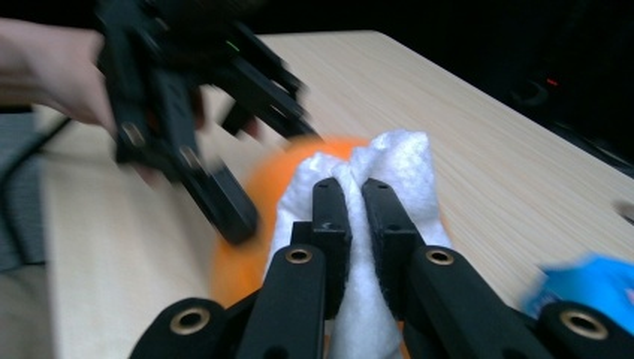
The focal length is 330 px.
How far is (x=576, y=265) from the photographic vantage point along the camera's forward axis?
0.208 m

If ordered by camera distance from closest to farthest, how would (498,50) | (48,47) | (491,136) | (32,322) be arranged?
(48,47), (32,322), (491,136), (498,50)

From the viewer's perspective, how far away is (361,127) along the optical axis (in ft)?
1.316

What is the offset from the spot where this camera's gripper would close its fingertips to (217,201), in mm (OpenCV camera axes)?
(-50, 3, 23)

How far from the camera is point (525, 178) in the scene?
37.6cm

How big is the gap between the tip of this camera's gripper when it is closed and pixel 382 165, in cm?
2.1

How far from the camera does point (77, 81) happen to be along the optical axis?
17.9cm

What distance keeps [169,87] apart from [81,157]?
204 mm

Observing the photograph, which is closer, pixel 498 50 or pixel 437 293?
pixel 437 293

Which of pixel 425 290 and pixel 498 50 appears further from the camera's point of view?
pixel 498 50

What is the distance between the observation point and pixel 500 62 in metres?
1.563

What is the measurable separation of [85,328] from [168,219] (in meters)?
0.088

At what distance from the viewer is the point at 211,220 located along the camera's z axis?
13.5cm

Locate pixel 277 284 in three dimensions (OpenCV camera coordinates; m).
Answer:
(-0.007, 0.019, 0.059)

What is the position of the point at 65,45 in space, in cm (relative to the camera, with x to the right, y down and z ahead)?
(-14.6, -7.8, 18.7)

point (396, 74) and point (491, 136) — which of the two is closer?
point (491, 136)

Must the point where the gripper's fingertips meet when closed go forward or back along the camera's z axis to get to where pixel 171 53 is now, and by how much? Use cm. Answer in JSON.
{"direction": "forward", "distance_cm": 3.7}

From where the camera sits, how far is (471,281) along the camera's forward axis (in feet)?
0.194

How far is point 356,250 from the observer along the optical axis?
3.28 inches

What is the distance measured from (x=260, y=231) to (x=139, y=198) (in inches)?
7.37

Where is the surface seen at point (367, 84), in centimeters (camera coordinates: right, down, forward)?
(7.7, -14.5, 49.8)

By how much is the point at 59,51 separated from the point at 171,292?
0.159 m

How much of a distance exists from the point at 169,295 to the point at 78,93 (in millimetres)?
132

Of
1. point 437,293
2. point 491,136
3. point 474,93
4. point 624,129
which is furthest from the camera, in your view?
point 624,129

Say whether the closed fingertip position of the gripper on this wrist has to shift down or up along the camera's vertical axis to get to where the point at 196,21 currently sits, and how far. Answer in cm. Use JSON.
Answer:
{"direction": "up", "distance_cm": 8.2}

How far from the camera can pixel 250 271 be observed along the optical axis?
112mm

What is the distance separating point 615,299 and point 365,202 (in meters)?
0.190
